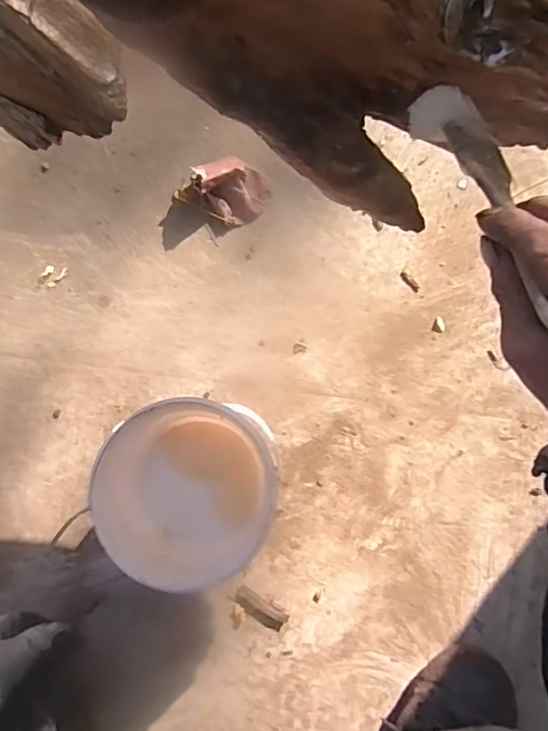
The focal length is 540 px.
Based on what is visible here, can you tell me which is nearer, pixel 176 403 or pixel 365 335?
pixel 176 403

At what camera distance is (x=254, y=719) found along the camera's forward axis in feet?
1.860

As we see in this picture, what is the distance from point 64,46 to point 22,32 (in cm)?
1.4

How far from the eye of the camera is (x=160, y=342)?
63.2 centimetres

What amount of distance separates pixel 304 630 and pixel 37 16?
1.887 ft

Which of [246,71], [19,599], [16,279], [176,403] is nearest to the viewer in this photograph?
[246,71]

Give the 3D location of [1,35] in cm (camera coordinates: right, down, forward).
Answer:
(-10.0, -12.1, 18.3)

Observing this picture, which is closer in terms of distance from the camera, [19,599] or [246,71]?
[246,71]

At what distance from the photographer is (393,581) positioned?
23.44 inches

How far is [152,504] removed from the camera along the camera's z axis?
60.4cm

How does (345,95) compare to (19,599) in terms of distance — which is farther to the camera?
(19,599)

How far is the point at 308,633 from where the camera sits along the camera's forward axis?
580 mm

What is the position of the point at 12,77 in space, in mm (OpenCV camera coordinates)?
(-103, -114, 199)

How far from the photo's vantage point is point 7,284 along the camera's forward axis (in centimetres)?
63.3

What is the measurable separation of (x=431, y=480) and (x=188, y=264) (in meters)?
0.378

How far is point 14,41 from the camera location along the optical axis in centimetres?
18.5

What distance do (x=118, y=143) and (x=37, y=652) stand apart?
0.560 metres

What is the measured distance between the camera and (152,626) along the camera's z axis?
0.587m

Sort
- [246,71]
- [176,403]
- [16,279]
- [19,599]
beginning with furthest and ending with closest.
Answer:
1. [16,279]
2. [19,599]
3. [176,403]
4. [246,71]

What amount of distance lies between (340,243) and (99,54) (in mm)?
483

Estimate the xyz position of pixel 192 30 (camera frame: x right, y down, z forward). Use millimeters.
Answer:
(-45, -185, 280)

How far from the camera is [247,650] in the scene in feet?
1.905

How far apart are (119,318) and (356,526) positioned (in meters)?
0.360
